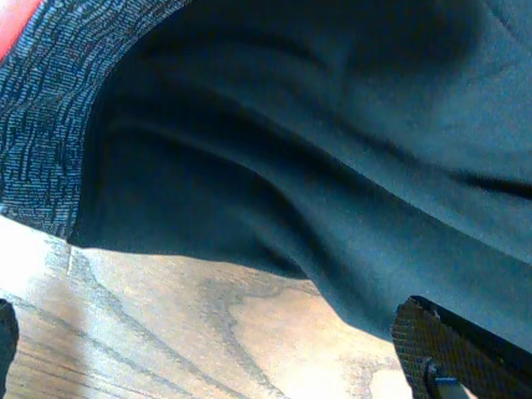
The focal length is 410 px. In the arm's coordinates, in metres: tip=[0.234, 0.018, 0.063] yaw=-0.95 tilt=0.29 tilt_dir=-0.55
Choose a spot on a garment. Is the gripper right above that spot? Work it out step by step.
Garment: pixel (332, 142)
Spot straight below the gripper: (155, 198)
Error right in the picture ≈ 0.078 m
Error up in the picture ≈ 0.019 m
Picture right, in the arm's axes = (cos(yaw), sin(yaw)) = (cos(-0.95), sin(-0.95)) = (0.582, -0.813)
Picture up, in the arm's axes = (-sin(yaw), cos(yaw)) = (0.813, 0.582)
Move = error right × picture right + error up × picture up = 0.078 × (0.582, -0.813) + 0.019 × (0.813, 0.582) = (0.061, -0.052) m
Goal = tip + move = (0.234, 0.018) + (0.061, -0.052) = (0.295, -0.034) m
Distance to move = √(0.061² + (-0.052)²) = 0.080 m
Lined up (within 0.02 m)? 0.080 ≥ 0.02, so no
